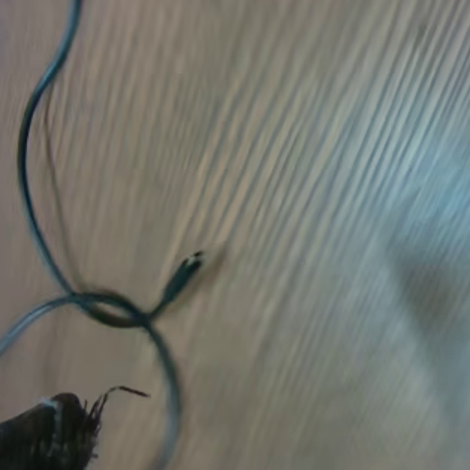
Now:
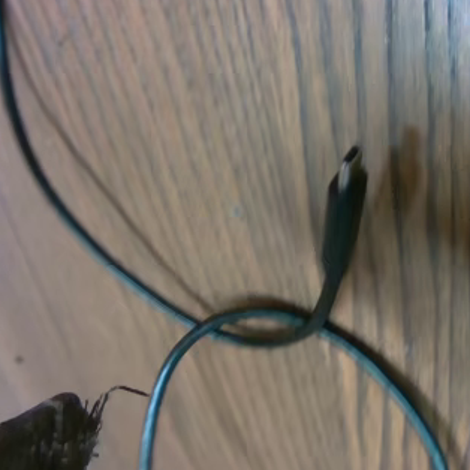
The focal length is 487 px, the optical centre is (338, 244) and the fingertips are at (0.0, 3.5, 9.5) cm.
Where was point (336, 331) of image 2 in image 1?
[151, 332]
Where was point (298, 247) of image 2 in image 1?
[155, 279]
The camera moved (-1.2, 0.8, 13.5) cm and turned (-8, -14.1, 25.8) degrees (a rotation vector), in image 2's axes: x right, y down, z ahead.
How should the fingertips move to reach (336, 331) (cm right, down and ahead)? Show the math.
Same point in image 1: (151, 332)
Lens distortion: small, but there's too little parallax to triangulate reliably
Depth by eye ≈ 15.9 cm
Right of the camera = (x - centre x) * depth / focal length = (336 - 338) * 15.9 / 487 = -0.1 cm
Down from the camera = (y - centre y) * depth / focal length = (331 - 244) * 15.9 / 487 = 2.8 cm
From the fingertips = (right, down, depth) - fingertips = (-0.1, 2.8, 15.9) - (0.0, 3.5, 9.5) = (-0.1, -0.7, 6.4) cm
Between the fingers? no
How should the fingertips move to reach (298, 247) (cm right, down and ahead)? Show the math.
Same point in image 1: (155, 279)
Lens distortion: small
Corrected for the turn = (155, 279) rotated by (8, 14.1, -25.8) degrees = (296, 259)
Shift in y = 259 - 247 = 12 px
Pixels from centre = 259 - 244 = 15 px
Depth = (focal length * move down - pixels from centre * move ahead) / shift = (487 * 0.8 - 15 * 13.5) / 12 = (389.6 - 202.5) / 12 = 187.1 / 12 = 15.6 cm
Right of the camera = (x - centre x) * depth / focal length = (298 - 338) * 15.6 / 487 = -1.3 cm
Down from the camera = (y - centre y) * depth / focal length = (247 - 244) * 15.6 / 487 = 0.1 cm
From the fingertips = (right, down, depth) - fingertips = (-1.3, 0.1, 15.6) - (0.0, 3.5, 9.5) = (-1.3, -3.4, 6.1) cm
Between the fingers? no
